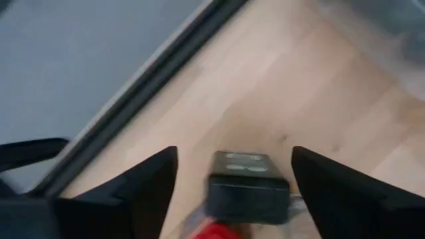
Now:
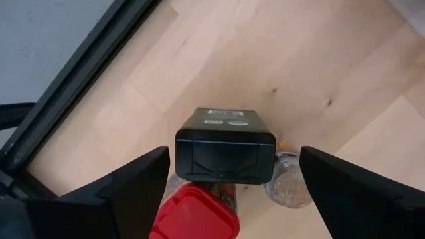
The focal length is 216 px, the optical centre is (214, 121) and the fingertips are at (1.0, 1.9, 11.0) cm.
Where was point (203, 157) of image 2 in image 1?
[227, 198]
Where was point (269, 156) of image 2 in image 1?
[284, 200]
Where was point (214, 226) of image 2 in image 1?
out of view
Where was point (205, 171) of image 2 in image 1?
[229, 211]
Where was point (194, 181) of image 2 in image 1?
[219, 220]
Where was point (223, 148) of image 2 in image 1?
[244, 191]
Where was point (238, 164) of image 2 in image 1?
[257, 206]
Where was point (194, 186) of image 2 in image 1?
[217, 224]
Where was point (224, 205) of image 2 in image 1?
out of view
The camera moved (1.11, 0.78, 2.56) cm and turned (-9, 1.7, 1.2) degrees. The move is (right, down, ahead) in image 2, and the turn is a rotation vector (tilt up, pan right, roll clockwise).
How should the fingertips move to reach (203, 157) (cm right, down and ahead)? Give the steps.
Same point in image 1: (227, 198)
Lens distortion: small
Without the rotation = (227, 198) rotated by (9, -1.7, -1.2) degrees = (221, 161)
Shift in x = 221 - 203 = 18 px
Pixels from centre = 221 - 214 = 7 px
Depth = (focal length * move right - pixels from centre * move ahead) / shift = (216 * 1.11 - 7 * 2.56) / 18 = (239.76 - 17.92) / 18 = 221.84 / 18 = 12.3 cm
Right of the camera = (x - centre x) * depth / focal length = (203 - 214) * 12.3 / 216 = -0.6 cm
Down from the camera = (y - centre y) * depth / focal length = (157 - 121) * 12.3 / 216 = 2.1 cm
From the fingertips = (right, down, depth) - fingertips = (-0.6, 2.1, 12.3) - (1.0, 1.9, 11.0) = (-1.6, 0.2, 1.3) cm
Is that point where the fingertips would close? maybe
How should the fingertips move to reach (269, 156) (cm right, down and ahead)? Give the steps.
Same point in image 1: (284, 200)
Lens distortion: small
Without the rotation = (284, 200) rotated by (9, -1.7, -1.2) degrees = (275, 162)
Shift in x = 275 - 269 = 6 px, too small to triangulate
Depth by eye ≈ 11.6 cm
Right of the camera = (x - centre x) * depth / focal length = (269 - 214) * 11.6 / 216 = 3.0 cm
Down from the camera = (y - centre y) * depth / focal length = (156 - 121) * 11.6 / 216 = 1.9 cm
From the fingertips = (right, down, depth) - fingertips = (3.0, 1.9, 11.6) - (1.0, 1.9, 11.0) = (2.0, 0.0, 0.6) cm
Is that point where the fingertips would close? maybe
